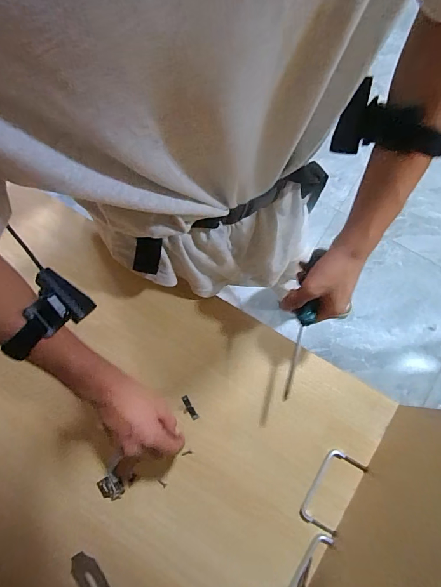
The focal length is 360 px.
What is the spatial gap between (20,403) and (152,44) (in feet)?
1.69

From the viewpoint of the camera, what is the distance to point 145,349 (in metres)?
0.54

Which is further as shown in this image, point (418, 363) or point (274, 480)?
point (418, 363)

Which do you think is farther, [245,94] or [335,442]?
[335,442]

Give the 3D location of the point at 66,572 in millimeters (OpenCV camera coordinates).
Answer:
(-207, 375, 472)

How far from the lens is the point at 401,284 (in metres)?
1.29

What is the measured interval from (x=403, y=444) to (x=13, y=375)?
55.6cm

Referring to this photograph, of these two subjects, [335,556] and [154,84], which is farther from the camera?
[335,556]

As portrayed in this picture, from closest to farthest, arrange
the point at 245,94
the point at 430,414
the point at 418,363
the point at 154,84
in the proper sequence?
1. the point at 154,84
2. the point at 245,94
3. the point at 430,414
4. the point at 418,363

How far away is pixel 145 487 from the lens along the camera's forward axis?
1.622 ft

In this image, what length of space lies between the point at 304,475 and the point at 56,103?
508 millimetres

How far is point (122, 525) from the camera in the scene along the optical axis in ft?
1.58

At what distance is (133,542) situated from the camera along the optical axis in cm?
48.0

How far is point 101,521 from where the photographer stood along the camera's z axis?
484 mm

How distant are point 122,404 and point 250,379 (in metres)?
0.20

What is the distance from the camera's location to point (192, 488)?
0.49m

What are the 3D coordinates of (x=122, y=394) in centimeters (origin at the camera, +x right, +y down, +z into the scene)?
(-11.0, 11.4, 40.2)

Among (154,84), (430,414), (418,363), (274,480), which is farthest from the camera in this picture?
(418,363)

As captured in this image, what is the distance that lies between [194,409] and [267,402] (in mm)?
108

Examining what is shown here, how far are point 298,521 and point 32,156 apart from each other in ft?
1.70

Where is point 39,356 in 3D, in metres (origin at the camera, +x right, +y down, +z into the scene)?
(-0.186, 0.065, 0.368)

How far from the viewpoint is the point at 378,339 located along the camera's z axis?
4.064 ft

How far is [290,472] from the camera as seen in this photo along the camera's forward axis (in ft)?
1.63
